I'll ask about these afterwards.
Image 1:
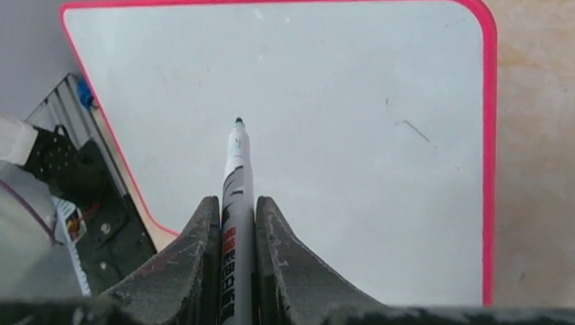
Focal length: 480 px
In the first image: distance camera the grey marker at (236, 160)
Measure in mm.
158 mm

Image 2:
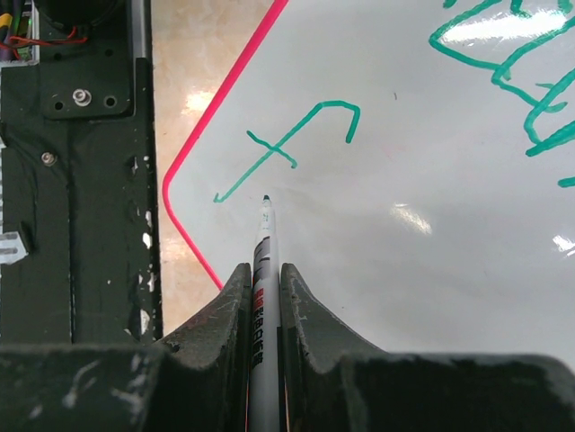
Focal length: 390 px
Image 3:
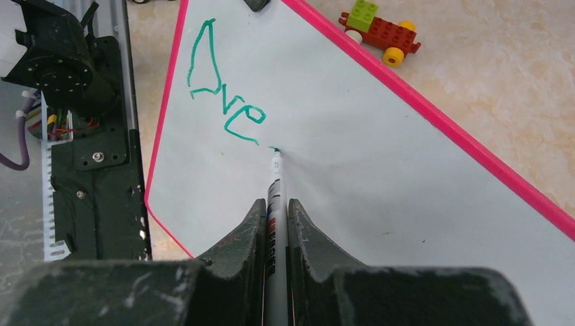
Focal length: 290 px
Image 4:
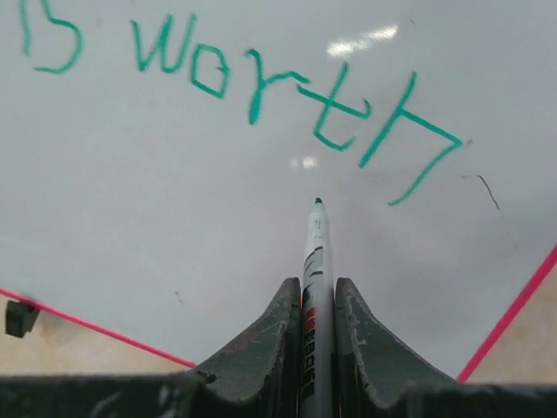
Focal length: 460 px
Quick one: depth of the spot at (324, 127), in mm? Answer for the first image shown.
337 mm

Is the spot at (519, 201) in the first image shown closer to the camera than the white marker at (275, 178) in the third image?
no

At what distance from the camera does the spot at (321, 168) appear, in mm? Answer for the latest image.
209 mm

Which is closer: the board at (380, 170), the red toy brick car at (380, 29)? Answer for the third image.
the board

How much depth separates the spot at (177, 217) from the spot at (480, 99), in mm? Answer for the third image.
96 mm

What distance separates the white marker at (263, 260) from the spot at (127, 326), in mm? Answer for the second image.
199 mm

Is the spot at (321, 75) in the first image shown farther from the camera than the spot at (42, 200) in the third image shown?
no

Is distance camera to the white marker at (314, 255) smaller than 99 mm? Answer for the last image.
no

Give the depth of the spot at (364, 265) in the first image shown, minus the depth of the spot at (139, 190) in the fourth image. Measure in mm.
148 mm

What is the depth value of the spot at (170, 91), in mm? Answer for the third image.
227 mm

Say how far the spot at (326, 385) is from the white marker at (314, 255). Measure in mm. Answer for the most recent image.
60 mm

